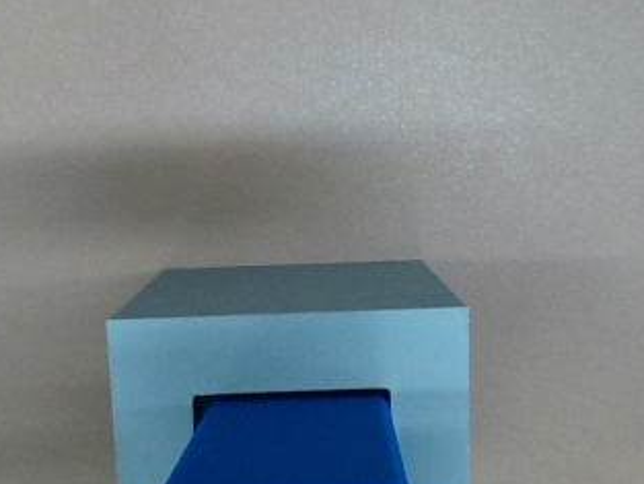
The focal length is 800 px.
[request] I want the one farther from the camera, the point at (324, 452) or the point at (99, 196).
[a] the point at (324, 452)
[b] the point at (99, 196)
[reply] b
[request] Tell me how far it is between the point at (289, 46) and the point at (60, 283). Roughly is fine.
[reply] 4 in
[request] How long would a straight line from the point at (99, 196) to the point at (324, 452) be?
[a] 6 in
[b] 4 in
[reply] a
